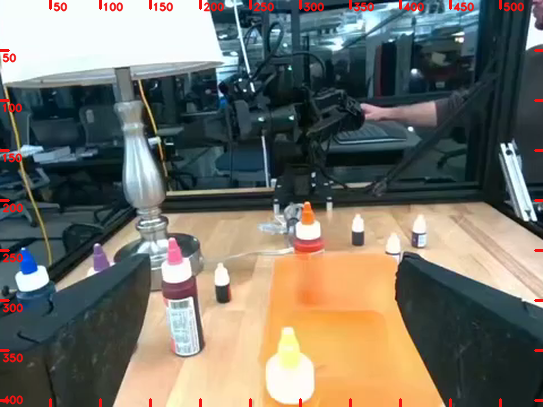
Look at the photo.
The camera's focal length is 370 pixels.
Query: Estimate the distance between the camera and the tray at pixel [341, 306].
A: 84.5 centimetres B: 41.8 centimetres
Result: B
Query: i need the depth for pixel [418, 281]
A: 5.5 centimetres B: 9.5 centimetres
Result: B
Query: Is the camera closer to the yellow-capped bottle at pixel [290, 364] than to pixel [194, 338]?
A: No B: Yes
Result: B
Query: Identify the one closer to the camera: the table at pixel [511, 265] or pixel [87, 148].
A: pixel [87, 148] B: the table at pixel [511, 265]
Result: B
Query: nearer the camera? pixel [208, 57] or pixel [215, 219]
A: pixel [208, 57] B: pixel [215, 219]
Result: A
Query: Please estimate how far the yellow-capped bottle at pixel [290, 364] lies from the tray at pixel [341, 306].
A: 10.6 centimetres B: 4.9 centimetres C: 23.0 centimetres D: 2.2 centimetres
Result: C
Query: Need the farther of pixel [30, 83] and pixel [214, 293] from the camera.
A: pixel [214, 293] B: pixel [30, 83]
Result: A
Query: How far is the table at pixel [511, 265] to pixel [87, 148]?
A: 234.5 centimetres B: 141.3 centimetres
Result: A
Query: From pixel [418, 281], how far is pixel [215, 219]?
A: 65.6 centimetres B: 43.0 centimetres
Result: A
